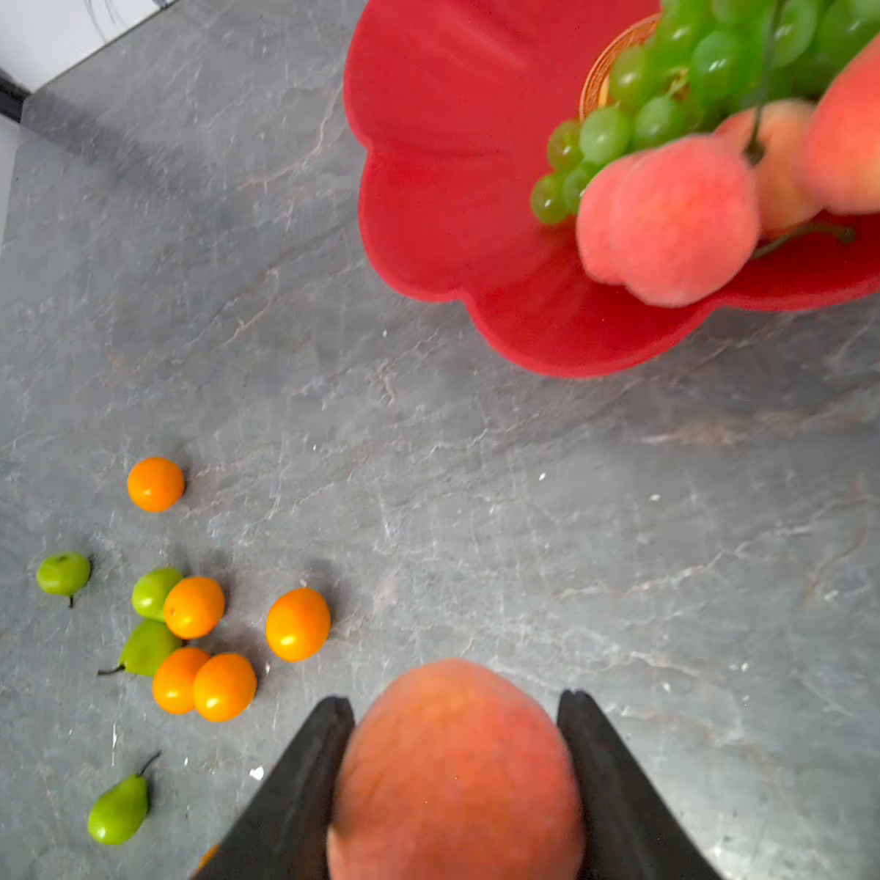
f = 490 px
What forward advance puts the fingertips level with the red flower-shaped fruit bowl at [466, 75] in inches?
=> approx. 9.0 in
Test item: indicate whether the pink-red peach at [686, 221] is located left or right of the gripper.
=> right
Move the jaws to point at the red flower-shaped fruit bowl: how far each way in inches?
=> right: 0.4 in, then up: 5.0 in
how much further forward from fingertips to the pink-red peach at [686, 221]
Give it in inches.
=> approx. 3.5 in
